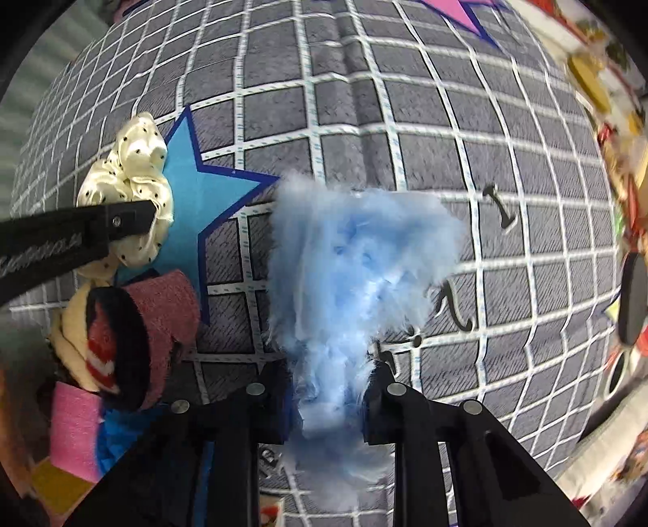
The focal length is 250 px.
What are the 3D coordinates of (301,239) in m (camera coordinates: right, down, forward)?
(-0.009, -0.013, 0.088)

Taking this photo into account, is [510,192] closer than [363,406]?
No

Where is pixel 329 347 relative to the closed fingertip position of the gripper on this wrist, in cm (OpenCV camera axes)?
(0.0, -1.2, -4.5)

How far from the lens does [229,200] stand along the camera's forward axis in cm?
11.5

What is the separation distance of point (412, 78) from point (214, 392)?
8.46 inches

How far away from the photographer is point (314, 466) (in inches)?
3.12

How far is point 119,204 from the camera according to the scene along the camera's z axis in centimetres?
8.3

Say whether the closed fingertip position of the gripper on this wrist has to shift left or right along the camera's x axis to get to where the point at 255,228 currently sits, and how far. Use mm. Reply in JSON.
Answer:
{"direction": "left", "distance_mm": 35}

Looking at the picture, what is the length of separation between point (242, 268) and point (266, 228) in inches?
0.88

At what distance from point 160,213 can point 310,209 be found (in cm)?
8.6

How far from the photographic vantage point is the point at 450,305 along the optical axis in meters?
0.113

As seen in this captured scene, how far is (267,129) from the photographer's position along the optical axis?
0.112 m

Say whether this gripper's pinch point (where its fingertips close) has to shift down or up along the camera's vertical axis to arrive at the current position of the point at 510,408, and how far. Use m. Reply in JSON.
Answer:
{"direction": "down", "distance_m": 0.050}

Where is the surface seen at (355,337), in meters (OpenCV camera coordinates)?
(0.010, 0.021, 0.086)

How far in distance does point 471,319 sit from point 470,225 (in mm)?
48

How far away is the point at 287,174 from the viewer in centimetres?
11.3

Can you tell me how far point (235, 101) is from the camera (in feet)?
0.364

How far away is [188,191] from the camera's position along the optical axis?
11.6 centimetres

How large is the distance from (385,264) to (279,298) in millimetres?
42

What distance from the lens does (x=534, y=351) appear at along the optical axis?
0.111 metres

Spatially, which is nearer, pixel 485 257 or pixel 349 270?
pixel 349 270

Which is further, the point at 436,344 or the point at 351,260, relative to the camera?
the point at 436,344

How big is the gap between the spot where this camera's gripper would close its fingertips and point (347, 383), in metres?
0.046

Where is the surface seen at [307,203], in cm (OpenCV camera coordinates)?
(-0.7, -2.7, 8.9)
